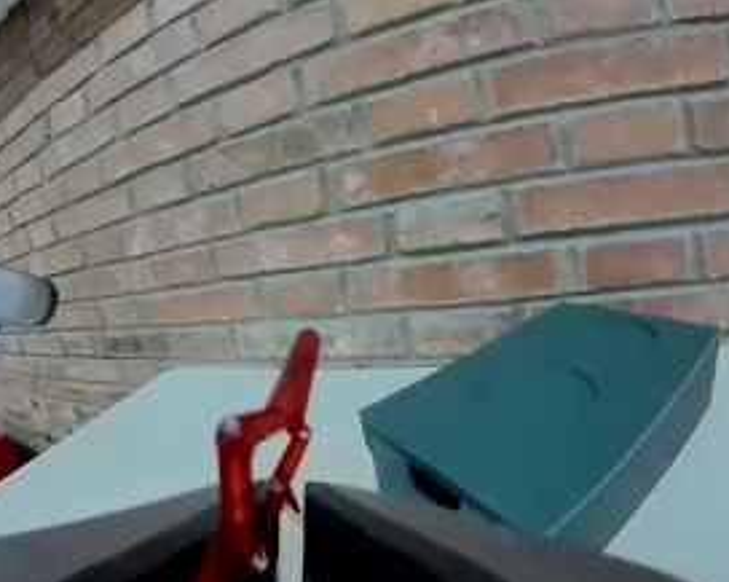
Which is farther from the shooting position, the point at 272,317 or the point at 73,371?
the point at 73,371

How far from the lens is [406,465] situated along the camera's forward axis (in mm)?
230

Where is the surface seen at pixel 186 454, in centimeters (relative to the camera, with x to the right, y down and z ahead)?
(-17.7, 16.9, 36.8)

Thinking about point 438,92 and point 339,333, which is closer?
point 438,92

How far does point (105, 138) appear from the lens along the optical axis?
510 millimetres

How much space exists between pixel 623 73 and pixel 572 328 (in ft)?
0.759

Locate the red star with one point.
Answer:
(250,492)

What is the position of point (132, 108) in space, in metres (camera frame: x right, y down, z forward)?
(-0.318, -0.261, 0.480)

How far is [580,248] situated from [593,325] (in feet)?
0.300

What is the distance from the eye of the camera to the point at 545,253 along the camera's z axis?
1.276ft

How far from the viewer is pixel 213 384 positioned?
0.518 meters

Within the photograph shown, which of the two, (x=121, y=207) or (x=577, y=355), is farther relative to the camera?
(x=121, y=207)

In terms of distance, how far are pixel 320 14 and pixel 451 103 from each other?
0.553 feet

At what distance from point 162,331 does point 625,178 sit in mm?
635

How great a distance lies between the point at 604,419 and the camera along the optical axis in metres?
0.214

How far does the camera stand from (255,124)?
1.432 feet

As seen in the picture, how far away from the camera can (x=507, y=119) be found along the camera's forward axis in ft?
1.189

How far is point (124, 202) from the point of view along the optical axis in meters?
0.536
